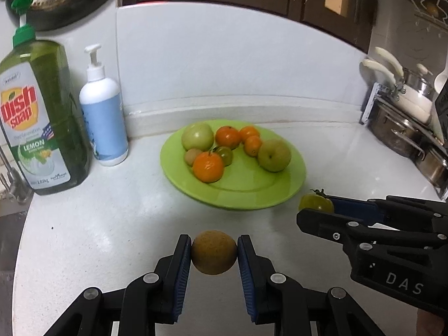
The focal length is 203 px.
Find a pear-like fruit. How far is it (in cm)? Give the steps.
Location: (274, 155)
Endpoints: (273, 138), (273, 172)
Size in pixels = 172 - 138 = 34 px
Physical size ~ 4.9 cm
Depth = focal length * physical size / size in pixels = 203 * 4.9 / 34 = 29.3 cm
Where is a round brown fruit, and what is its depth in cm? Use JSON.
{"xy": [213, 253], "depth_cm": 10.6}
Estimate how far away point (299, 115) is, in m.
0.46
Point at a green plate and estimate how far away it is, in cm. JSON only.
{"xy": [243, 192], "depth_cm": 25.6}
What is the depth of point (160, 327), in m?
0.14
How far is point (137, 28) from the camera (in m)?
0.23
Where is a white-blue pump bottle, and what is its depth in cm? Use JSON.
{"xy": [104, 123], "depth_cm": 23.9}
